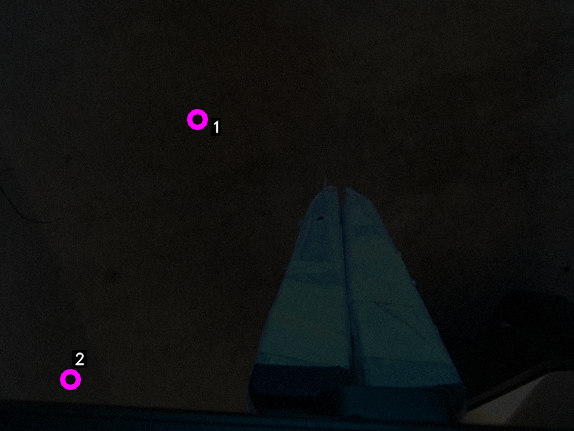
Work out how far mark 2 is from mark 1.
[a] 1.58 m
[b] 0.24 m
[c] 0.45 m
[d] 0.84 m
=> c
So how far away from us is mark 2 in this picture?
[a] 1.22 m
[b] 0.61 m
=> b
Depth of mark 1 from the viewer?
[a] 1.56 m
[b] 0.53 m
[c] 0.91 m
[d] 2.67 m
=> b
